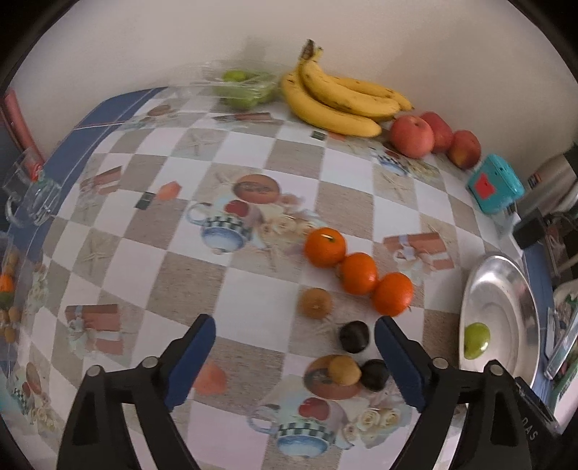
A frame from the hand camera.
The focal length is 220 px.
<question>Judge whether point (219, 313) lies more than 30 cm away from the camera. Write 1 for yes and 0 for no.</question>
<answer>0</answer>
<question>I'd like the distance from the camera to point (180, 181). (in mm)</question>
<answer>Roughly 227 mm</answer>
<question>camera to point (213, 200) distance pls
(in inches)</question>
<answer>Roughly 8.7 in</answer>
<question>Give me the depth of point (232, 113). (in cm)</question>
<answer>Roughly 29.3 cm</answer>
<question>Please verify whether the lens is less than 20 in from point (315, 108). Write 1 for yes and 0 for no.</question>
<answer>1</answer>
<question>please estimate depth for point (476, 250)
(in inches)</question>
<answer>Roughly 9.3 in</answer>
